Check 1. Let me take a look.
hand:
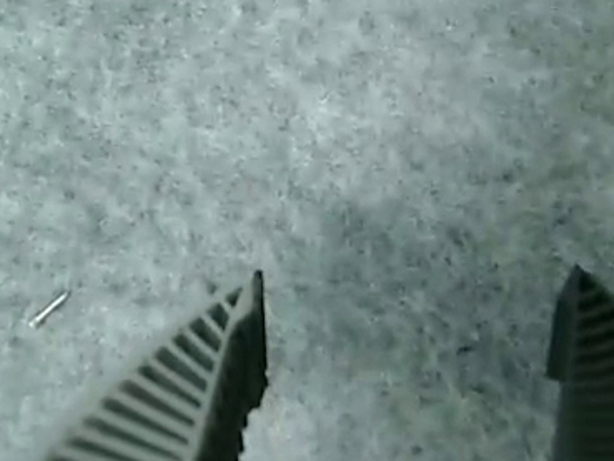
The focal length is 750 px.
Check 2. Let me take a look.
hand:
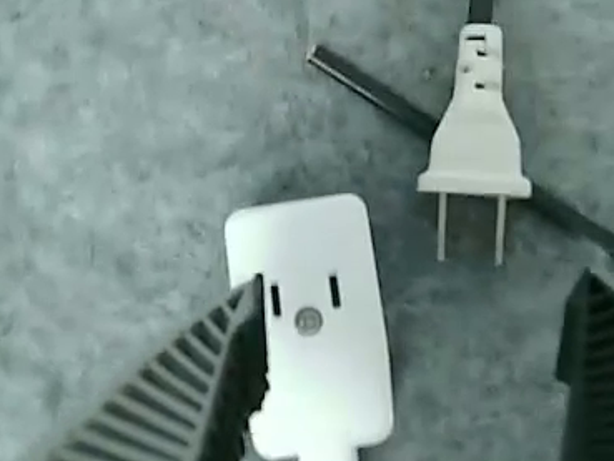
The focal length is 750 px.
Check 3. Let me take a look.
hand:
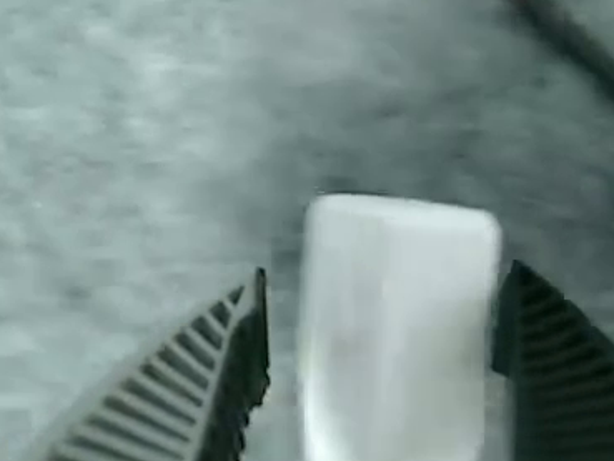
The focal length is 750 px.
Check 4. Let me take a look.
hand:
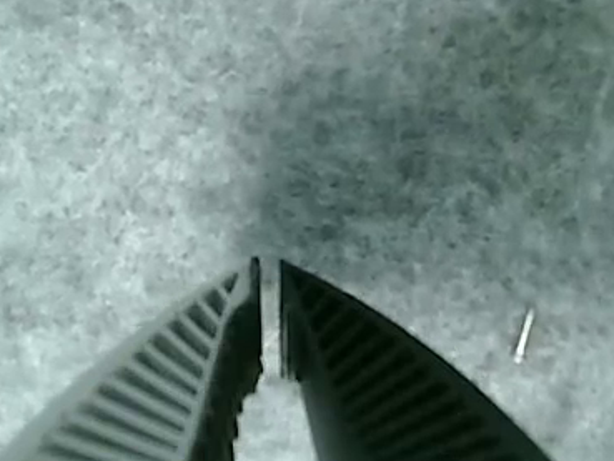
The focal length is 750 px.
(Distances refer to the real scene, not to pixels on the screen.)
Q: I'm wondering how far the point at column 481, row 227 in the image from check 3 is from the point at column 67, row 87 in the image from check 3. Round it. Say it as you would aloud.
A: seven centimetres
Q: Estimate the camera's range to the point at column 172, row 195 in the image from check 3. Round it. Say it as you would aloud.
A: thirteen centimetres
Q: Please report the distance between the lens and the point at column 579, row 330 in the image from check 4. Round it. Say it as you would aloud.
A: twelve centimetres
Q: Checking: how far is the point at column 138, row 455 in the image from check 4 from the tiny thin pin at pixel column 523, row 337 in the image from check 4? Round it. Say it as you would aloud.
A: six centimetres
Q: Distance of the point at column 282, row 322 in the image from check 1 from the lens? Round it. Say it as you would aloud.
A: fifteen centimetres
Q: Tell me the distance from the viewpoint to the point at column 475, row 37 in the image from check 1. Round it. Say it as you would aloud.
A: fifteen centimetres
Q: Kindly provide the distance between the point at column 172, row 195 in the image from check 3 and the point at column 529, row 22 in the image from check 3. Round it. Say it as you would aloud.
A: six centimetres
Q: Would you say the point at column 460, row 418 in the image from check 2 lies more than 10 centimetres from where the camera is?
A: yes
